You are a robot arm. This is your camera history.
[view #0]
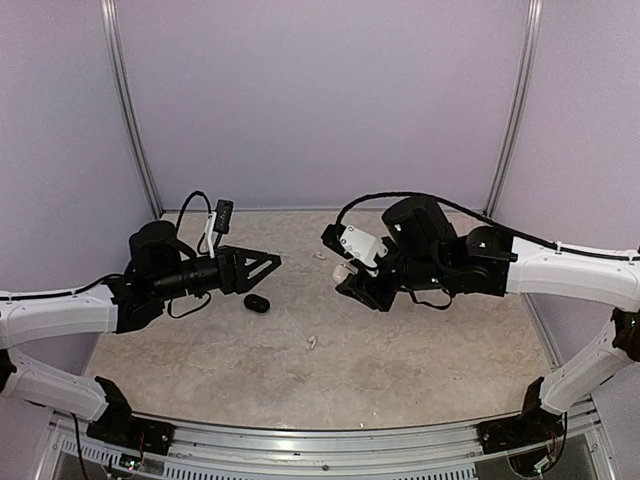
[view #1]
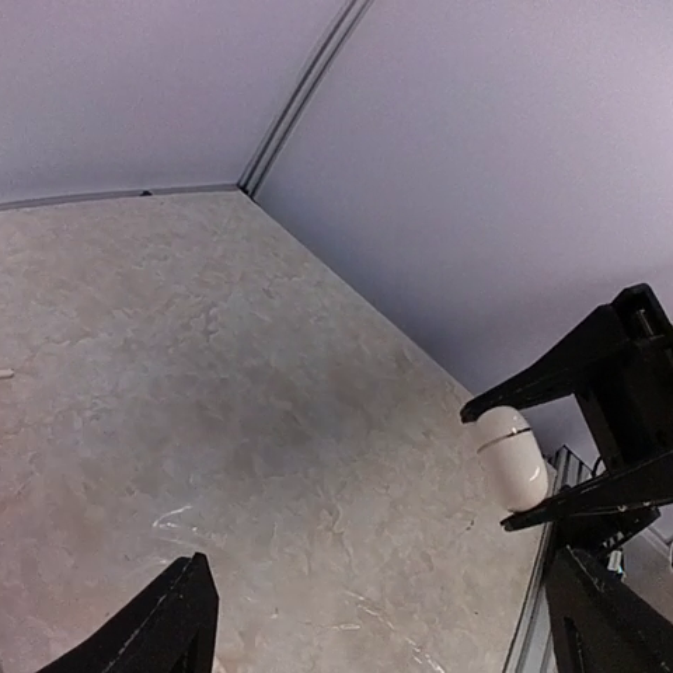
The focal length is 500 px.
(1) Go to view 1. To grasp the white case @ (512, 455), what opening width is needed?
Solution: 0.024 m wide.
